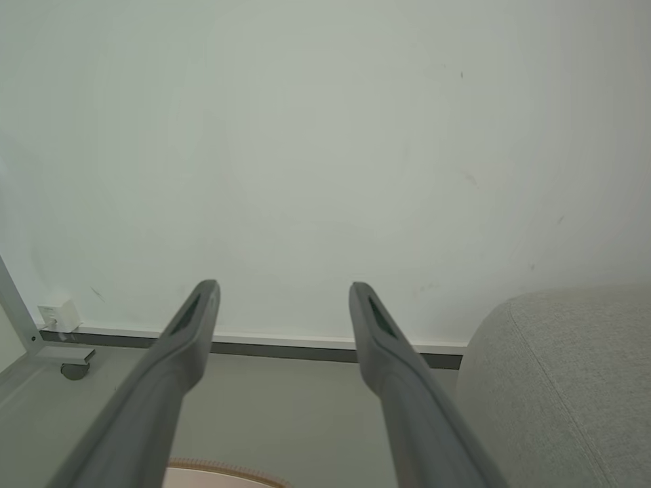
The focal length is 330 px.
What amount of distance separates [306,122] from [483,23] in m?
0.298

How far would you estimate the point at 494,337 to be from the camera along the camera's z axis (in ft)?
1.351

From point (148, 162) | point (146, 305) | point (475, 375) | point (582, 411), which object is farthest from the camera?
point (146, 305)

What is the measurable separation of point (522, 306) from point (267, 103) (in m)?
0.510

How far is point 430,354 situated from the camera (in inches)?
29.16

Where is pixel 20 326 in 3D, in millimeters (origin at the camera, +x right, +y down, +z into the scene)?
(-774, 206, 733)

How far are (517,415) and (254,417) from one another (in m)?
0.518

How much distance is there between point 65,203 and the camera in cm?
74.4

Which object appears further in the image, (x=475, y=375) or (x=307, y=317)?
(x=307, y=317)

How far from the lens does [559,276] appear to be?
65.6 centimetres

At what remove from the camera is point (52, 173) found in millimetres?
718

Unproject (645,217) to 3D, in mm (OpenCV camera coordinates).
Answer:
(536, -43, 596)

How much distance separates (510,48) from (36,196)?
3.357 ft

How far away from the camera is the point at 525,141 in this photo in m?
0.579

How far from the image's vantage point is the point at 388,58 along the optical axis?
0.560 m

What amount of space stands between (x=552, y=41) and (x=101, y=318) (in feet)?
3.776

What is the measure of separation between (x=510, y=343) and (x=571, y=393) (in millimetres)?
92

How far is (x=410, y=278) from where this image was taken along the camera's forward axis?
27.48 inches

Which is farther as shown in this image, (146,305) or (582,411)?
(146,305)

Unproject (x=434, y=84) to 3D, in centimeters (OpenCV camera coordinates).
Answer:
(17.0, -25.3, 56.6)

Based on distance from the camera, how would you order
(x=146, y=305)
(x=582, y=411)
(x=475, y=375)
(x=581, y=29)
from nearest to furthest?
(x=582, y=411)
(x=475, y=375)
(x=581, y=29)
(x=146, y=305)

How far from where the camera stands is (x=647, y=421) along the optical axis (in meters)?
0.246
